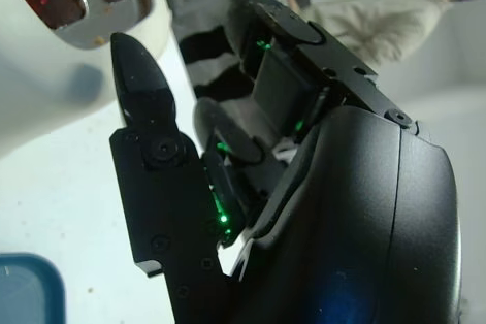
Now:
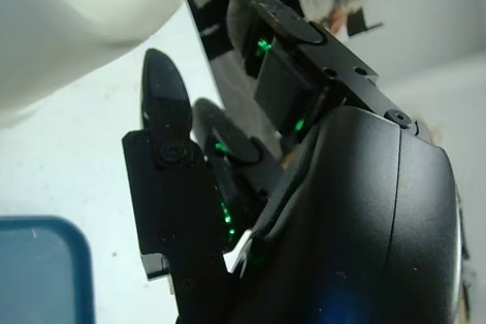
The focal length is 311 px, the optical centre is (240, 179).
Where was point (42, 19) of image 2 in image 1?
[12, 90]
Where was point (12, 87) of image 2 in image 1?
out of view
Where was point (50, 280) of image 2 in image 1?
[20, 318]
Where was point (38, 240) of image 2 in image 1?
[11, 278]
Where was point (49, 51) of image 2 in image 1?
[19, 115]
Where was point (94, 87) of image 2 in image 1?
[78, 122]
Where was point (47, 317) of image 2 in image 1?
out of view
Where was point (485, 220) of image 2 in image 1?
[473, 247]
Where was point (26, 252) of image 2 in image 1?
out of view
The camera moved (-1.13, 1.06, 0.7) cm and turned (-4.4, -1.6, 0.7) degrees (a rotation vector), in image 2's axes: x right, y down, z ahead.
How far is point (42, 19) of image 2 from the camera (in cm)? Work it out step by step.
In image 1: (12, 90)
Lens distortion: small
Without the rotation = (12, 90) rotated by (4.4, 1.6, -0.7) degrees = (18, 68)
Disparity in y = 68 - 19 = 49 px
Pixels from centre = 68 - 179 = -111 px
Depth = (focal length * move down - pixels from centre * move ahead) / disparity = (311 * 1.06 - (-111) * 0.7) / 49 = (329.66 - (-77.7)) / 49 = 407.36 / 49 = 8.3 cm
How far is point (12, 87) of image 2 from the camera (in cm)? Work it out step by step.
In image 1: out of view, so can't triangulate
Depth ≈ 10.6 cm
